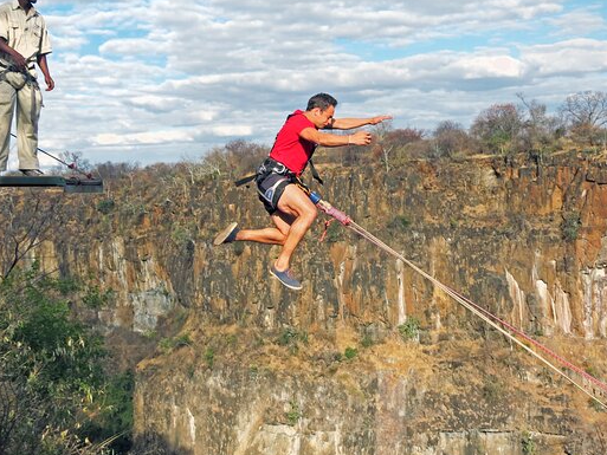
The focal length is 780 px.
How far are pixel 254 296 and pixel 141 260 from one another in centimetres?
1044

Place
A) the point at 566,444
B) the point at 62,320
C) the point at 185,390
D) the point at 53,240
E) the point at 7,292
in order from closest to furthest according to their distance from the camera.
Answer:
the point at 7,292
the point at 62,320
the point at 566,444
the point at 185,390
the point at 53,240

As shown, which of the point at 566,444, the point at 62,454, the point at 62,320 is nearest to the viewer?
the point at 62,454

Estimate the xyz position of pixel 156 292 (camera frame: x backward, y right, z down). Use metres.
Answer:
(-53.55, -10.07, 4.47)

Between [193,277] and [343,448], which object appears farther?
[193,277]

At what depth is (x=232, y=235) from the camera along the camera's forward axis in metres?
9.65

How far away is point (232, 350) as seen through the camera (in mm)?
45753

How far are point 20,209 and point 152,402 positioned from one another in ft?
58.5

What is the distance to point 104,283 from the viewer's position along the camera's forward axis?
54868 mm

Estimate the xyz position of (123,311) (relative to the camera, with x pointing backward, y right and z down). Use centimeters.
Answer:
(-5426, -1252, 585)

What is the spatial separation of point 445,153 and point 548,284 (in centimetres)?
1119

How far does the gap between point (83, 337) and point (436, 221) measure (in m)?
27.2

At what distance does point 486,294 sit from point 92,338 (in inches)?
965

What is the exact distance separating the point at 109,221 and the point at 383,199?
20.7 m

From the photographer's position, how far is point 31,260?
180 ft

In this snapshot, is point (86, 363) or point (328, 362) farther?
point (328, 362)

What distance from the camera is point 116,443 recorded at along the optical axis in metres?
41.8

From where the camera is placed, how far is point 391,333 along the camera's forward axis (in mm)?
44125

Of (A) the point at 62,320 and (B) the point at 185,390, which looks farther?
(B) the point at 185,390

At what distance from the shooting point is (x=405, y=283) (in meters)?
44.4

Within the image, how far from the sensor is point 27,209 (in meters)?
52.1

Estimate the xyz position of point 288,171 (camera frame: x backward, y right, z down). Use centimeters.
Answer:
(-909, -18, -65)

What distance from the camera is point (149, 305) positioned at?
53825 millimetres
